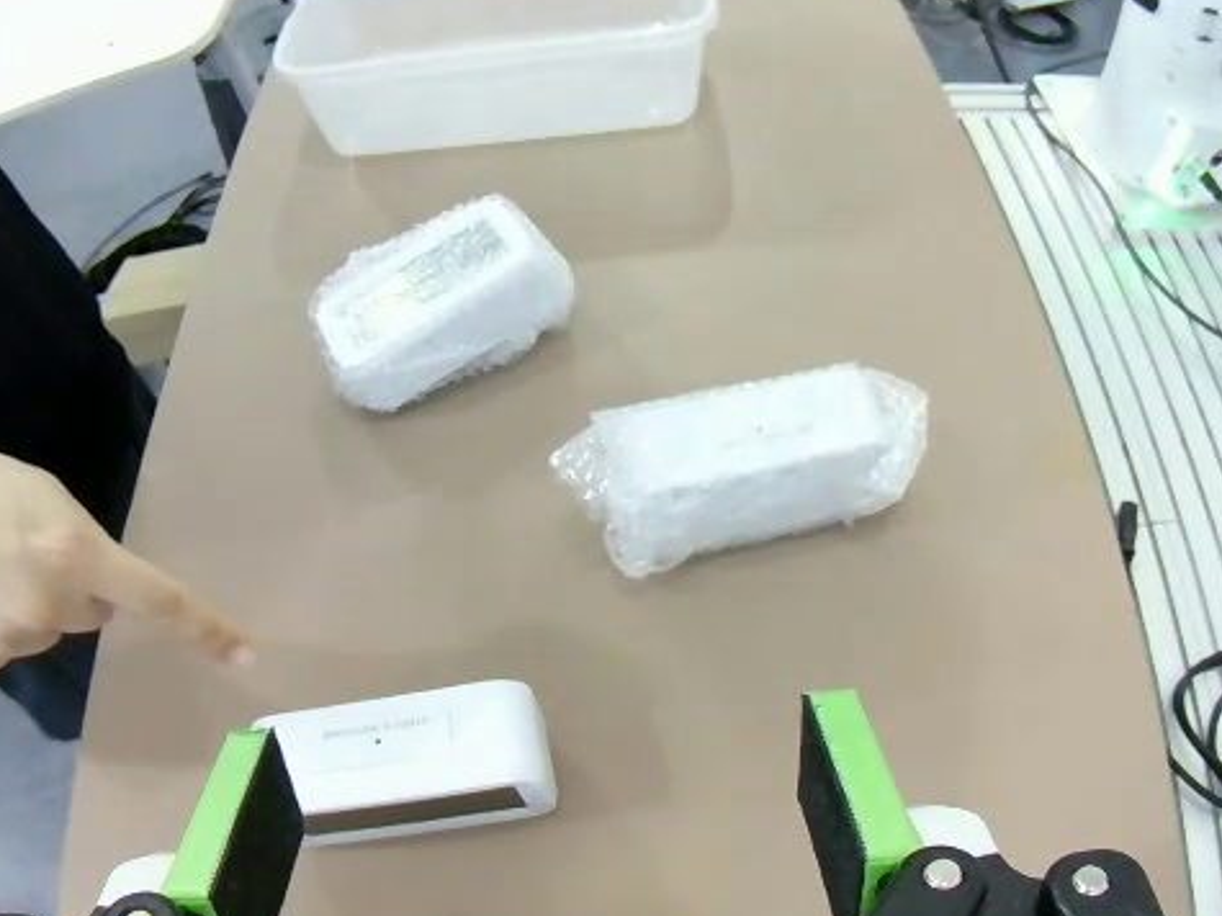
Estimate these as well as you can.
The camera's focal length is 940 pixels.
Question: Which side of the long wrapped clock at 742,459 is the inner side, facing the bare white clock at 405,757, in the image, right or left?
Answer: left

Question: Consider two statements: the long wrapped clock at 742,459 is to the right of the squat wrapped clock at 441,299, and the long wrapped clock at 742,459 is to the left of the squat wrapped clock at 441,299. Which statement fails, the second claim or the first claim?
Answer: the second claim

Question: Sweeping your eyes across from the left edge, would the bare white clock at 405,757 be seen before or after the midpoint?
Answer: before

